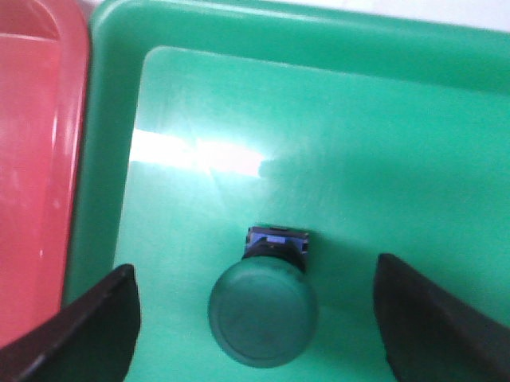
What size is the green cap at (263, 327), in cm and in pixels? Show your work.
True size ~ 3.8 cm
Edges: (263, 256), (263, 367)
Size in the image = 367 - 256 = 111 px
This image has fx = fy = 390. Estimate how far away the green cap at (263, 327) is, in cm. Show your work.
Depth = focal length * true size / size in the image = 390 * 3.8 / 111 = 13.4 cm
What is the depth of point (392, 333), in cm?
10.3
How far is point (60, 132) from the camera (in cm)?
18.5
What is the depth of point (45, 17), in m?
0.19
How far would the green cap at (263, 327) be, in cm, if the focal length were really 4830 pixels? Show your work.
Depth = focal length * true size / size in the image = 4830 * 3.8 / 111 = 165.4 cm
